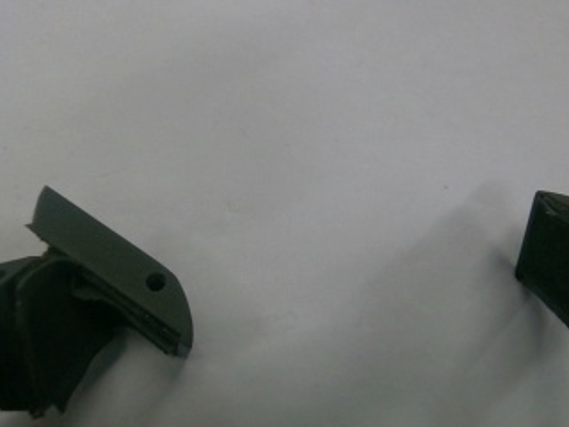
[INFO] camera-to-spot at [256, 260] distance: 0.09 m.
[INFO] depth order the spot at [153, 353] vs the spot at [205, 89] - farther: The spot at [205, 89].
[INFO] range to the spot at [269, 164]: 0.10 m.
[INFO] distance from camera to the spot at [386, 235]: 0.09 m.
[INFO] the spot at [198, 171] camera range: 0.10 m.
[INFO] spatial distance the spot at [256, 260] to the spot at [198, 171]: 0.03 m.
